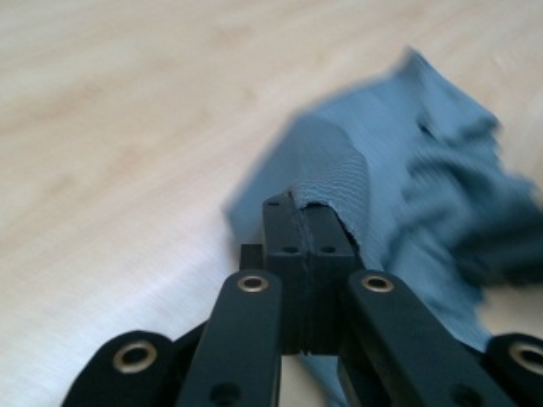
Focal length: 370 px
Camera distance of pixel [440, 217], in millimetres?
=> Pixel [440, 217] sits about 182 millimetres away.
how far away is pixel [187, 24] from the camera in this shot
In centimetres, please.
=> Close to 28 centimetres.
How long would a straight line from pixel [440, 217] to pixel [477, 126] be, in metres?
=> Looks like 0.08 metres.
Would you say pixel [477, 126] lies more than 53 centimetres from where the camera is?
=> no
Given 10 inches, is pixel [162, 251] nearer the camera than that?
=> yes
